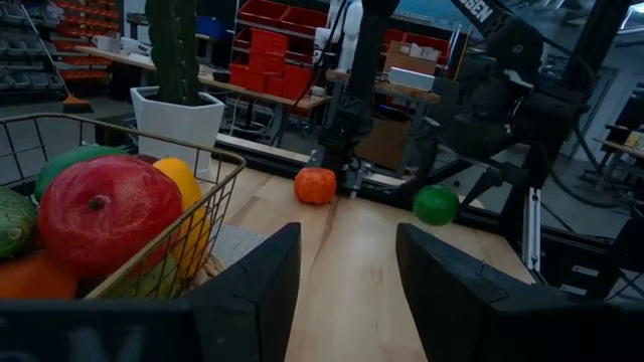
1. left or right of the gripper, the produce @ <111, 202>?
left
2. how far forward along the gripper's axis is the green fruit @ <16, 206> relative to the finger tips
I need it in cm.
11.1
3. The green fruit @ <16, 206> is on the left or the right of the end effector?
left
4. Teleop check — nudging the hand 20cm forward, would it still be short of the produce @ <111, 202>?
no
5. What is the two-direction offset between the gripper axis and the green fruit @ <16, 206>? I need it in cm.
left 22.7 / down 3.7
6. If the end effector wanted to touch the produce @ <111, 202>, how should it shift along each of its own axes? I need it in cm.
left 14.3 / down 2.4 / forward 8.8
